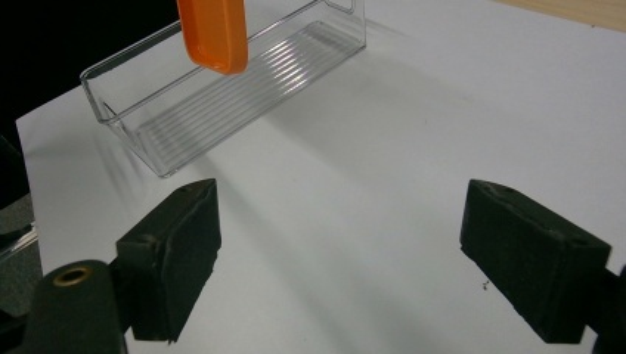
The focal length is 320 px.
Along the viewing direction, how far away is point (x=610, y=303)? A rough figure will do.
57 millimeters.
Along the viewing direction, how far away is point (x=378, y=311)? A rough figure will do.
185 millimeters.
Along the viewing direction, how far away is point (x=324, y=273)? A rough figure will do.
205 millimeters.
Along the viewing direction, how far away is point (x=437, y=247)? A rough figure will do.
200 millimeters.
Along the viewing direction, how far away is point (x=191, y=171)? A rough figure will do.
286 millimeters.
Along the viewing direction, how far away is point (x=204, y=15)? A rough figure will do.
179 millimeters.
